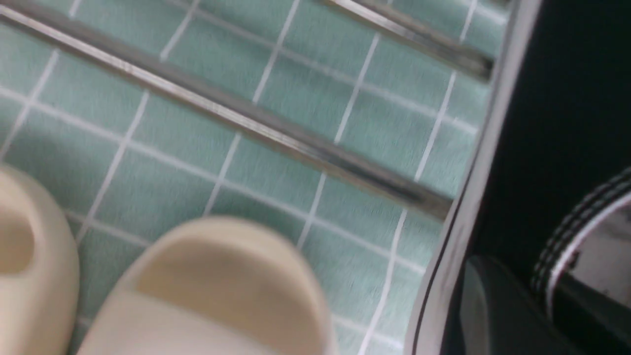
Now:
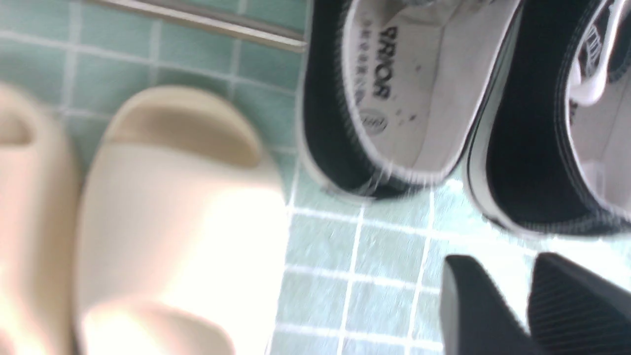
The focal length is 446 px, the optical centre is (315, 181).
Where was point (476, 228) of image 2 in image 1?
out of view
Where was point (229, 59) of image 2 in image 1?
[313, 195]
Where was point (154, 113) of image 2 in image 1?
[201, 248]
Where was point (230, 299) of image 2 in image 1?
out of view
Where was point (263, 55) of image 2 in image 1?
[355, 198]
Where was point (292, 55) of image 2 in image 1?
[391, 206]
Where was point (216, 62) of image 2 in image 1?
[294, 195]
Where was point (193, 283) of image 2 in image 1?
out of view
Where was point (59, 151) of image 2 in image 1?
[60, 280]
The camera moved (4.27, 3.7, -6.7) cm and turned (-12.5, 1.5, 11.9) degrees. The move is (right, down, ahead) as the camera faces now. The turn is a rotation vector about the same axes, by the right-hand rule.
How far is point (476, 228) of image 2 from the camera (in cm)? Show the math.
In image 1: out of view, so can't triangulate
Depth ≈ 29.9 cm
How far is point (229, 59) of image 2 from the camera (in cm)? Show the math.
In image 1: (313, 195)
Lens distortion: small
With the camera's turn undone = (313, 195) rotated by (12.5, -1.5, -11.9) degrees = (294, 99)
Parallax in x = 294 - 229 = 65 px
Pixels from centre = 294 - 315 = -21 px
Depth = (focal length * move right - pixels from centre * move ahead) / parallax = (446 * 4.27 - (-21) * (-6.7)) / 65 = (1904.42 - 140.7) / 65 = 1763.72 / 65 = 27.1 cm
